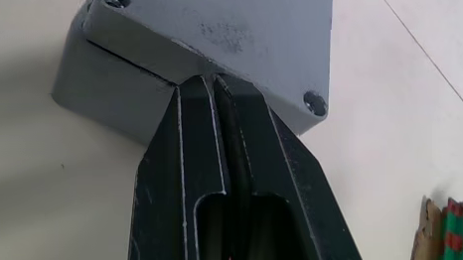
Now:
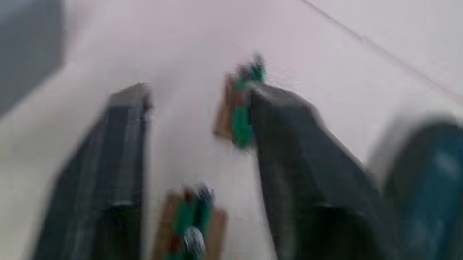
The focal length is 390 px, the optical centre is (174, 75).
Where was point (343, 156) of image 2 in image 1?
on the gripper
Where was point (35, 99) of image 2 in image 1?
hidden
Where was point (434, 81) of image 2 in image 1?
out of view
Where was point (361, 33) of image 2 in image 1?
out of view
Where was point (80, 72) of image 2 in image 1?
hidden
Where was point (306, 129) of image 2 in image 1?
on the gripper
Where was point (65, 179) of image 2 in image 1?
on the gripper
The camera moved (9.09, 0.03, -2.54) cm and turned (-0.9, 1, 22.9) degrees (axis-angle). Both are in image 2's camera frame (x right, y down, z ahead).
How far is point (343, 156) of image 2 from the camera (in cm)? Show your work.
Match in image 1: it moves with the camera, so can't triangulate
Depth ≈ 6.9 cm
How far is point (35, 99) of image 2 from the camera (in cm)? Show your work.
Match in image 1: hidden, so can't triangulate
Depth ≈ 19.0 cm
